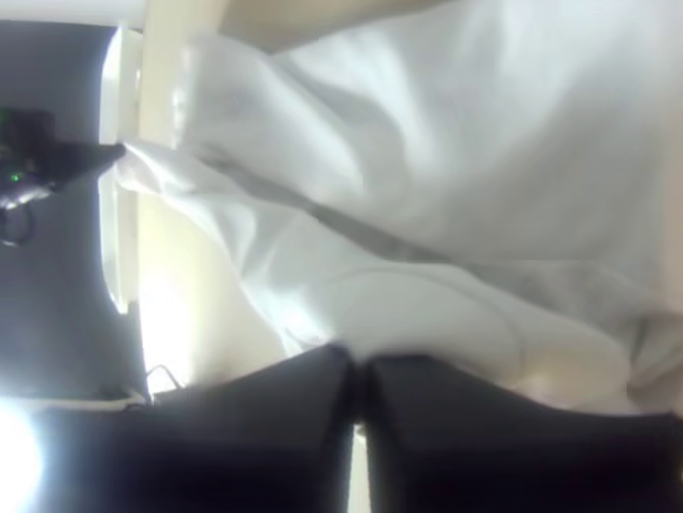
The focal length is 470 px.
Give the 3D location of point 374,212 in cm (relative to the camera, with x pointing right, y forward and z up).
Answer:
(1.9, 27.3, 2.5)

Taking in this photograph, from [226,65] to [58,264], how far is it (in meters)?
1.43

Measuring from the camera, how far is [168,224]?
0.63m

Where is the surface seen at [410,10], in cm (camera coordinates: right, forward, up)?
(4.2, 26.5, 15.3)

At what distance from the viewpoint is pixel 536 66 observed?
0.623ft

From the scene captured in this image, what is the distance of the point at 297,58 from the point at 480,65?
16.4 centimetres

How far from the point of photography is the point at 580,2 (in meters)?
0.17

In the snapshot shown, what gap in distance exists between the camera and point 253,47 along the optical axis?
1.309ft

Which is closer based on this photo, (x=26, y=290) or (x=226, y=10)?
(x=226, y=10)

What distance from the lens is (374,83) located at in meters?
0.27

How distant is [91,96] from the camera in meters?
1.50

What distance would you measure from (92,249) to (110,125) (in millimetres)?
706

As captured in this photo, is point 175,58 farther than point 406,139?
Yes

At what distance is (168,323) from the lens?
0.68m

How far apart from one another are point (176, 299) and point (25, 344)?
4.204 feet

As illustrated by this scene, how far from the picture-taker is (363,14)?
29.9cm

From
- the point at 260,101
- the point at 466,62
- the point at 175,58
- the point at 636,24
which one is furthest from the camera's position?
the point at 175,58
